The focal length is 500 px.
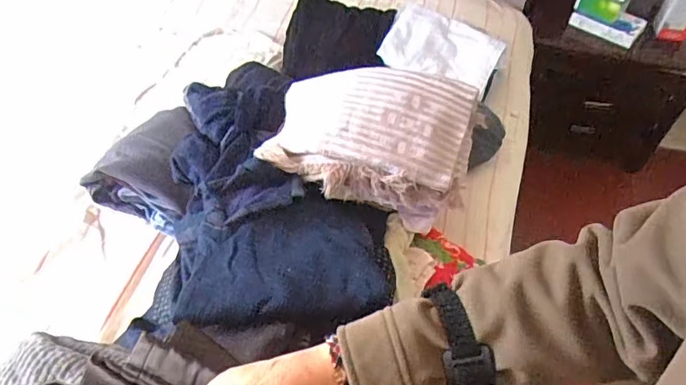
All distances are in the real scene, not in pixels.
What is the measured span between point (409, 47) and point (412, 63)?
41 mm

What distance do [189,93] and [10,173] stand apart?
43.2cm

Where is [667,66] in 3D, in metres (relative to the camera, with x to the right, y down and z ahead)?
(1.001, -0.386, 1.489)

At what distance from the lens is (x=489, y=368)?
357mm

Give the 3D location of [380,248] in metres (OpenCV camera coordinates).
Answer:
(0.061, 0.089, 0.797)

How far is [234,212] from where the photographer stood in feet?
2.542

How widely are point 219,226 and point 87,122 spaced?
0.633 metres

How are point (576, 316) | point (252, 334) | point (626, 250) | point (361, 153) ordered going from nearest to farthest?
point (626, 250)
point (576, 316)
point (252, 334)
point (361, 153)

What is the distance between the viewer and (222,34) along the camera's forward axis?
4.685ft

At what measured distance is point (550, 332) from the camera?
349 millimetres

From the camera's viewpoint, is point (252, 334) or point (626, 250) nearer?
point (626, 250)

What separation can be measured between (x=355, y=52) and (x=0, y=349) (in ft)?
3.267

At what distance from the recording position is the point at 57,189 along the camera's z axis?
107.5 centimetres

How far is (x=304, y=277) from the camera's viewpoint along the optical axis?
2.230ft

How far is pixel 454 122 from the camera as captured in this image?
2.840 feet

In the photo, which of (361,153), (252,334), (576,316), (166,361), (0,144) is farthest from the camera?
(0,144)

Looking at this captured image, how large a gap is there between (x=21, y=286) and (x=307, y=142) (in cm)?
58.7

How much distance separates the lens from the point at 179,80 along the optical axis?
1305 millimetres

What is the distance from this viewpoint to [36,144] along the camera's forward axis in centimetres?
115.9

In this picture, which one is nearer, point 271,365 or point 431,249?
point 271,365

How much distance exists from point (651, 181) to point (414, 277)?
3.781ft

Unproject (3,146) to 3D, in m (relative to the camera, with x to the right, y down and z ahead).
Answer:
(-0.747, -0.102, 1.151)

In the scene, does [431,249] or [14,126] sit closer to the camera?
[431,249]
